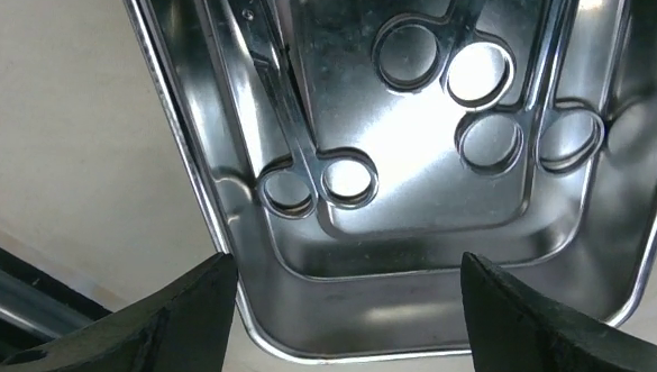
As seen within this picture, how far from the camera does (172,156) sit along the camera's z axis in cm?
20.5

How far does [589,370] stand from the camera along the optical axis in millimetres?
68

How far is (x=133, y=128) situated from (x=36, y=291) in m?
0.130

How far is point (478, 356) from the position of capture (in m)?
0.125

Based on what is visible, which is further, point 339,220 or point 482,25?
point 339,220

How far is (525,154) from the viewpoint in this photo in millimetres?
199

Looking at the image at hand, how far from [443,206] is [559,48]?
80mm

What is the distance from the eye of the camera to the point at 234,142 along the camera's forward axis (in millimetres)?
201

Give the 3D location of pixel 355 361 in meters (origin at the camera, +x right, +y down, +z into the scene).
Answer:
(0.012, 0.077, 0.211)

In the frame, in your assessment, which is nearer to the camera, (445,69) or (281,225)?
(445,69)

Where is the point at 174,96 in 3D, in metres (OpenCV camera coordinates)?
(-0.045, -0.026, 0.145)

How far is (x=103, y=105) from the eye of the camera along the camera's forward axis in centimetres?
19.3

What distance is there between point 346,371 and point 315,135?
0.160 metres

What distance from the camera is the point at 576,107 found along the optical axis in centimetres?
18.3

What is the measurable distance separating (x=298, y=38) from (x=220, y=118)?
44 millimetres

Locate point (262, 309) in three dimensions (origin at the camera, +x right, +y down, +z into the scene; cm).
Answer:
(-2.8, 5.3, 20.7)

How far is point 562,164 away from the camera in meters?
0.200

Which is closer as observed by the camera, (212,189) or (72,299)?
(212,189)

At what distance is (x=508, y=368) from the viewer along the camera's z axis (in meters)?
0.102

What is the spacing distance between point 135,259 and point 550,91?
20.2 centimetres

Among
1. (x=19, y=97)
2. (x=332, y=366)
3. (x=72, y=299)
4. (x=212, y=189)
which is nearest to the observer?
(x=212, y=189)

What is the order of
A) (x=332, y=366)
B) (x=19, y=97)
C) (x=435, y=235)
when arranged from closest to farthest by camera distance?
(x=19, y=97) → (x=435, y=235) → (x=332, y=366)

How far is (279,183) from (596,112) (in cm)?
13.1
